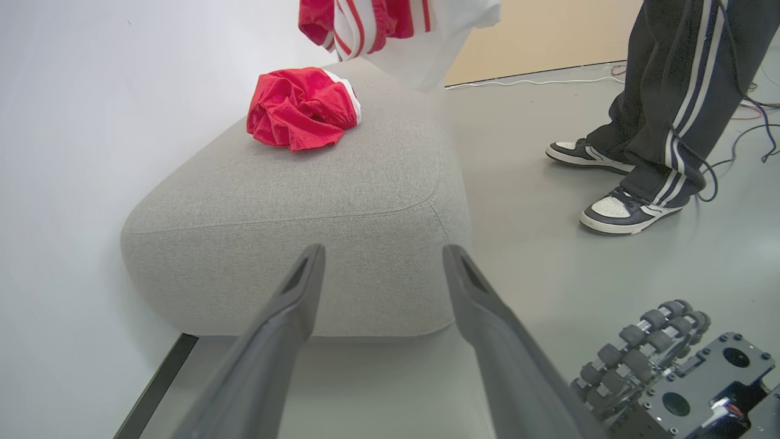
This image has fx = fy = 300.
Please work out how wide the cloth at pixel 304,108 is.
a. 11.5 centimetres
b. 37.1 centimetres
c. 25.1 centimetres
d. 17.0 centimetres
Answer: d. 17.0 centimetres
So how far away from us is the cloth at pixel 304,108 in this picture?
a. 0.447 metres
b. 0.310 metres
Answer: a. 0.447 metres
